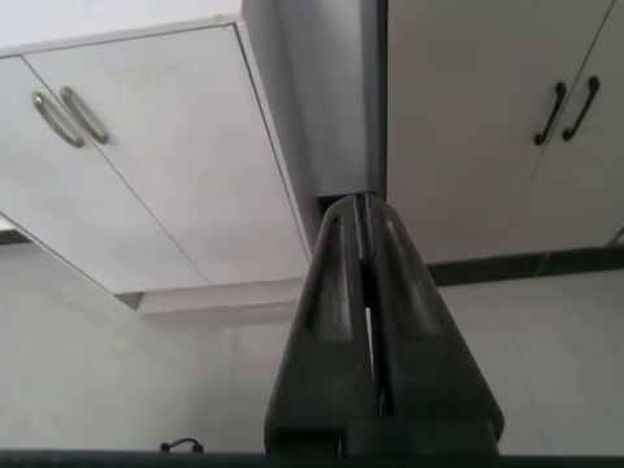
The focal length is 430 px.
The spot at pixel <167, 362> is at a depth of 122 centimeters.
The spot at pixel <488, 85> is at a depth of 59 centimeters.
The spot at pixel <50, 410> is at a depth of 121 centimeters.
The spot at pixel <584, 281> is at a depth of 115 centimeters.
The spot at pixel <486, 300> is at a depth of 117 centimeters.
The spot at pixel <216, 425> is at a depth of 113 centimeters.
